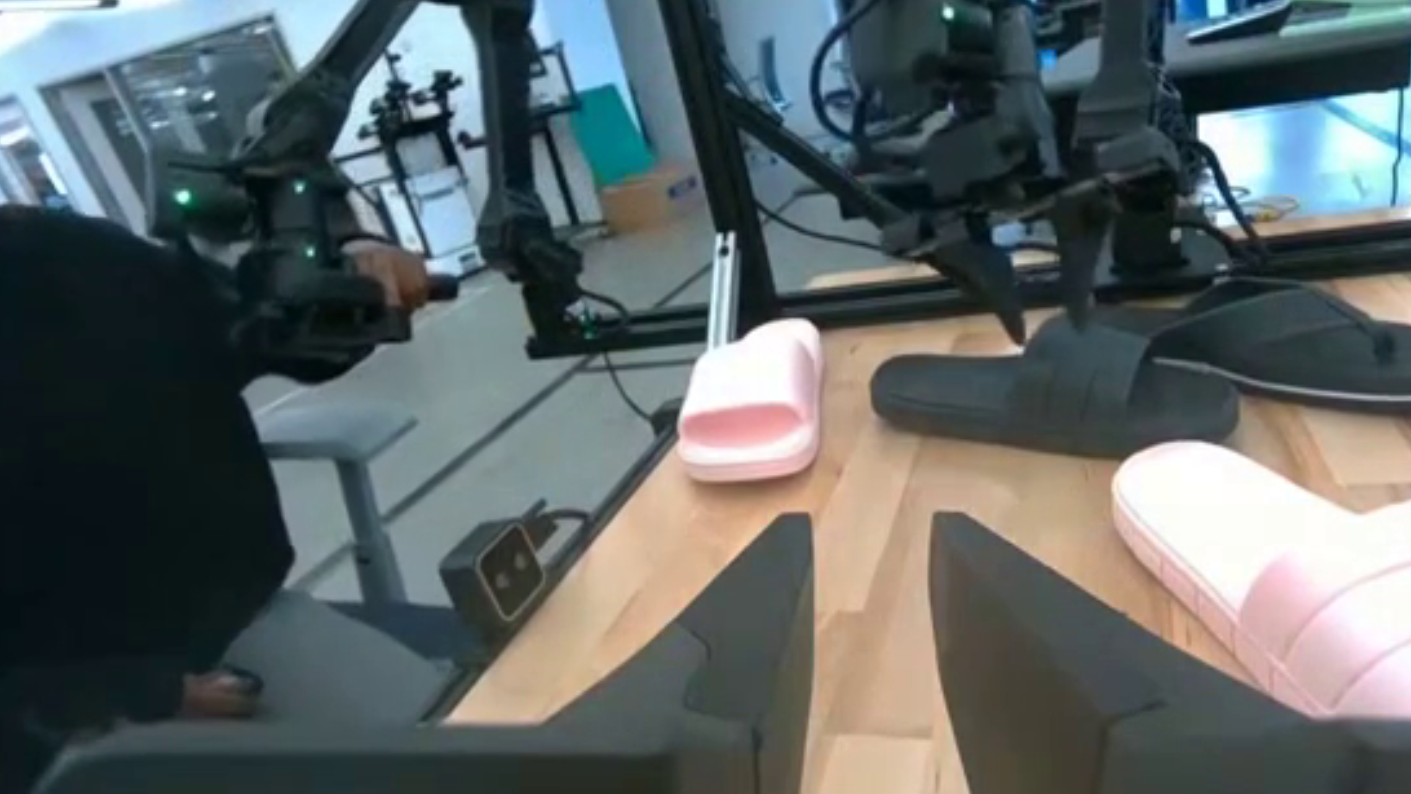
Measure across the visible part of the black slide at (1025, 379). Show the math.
Real span ≈ 23.5 cm
Endpoints: (890, 361), (1236, 409)
Apparent span = √((1236 - 890)² + (409 - 361)²) = 349 px
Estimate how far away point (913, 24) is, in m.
0.459
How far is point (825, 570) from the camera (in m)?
0.461
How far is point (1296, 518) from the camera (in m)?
0.353
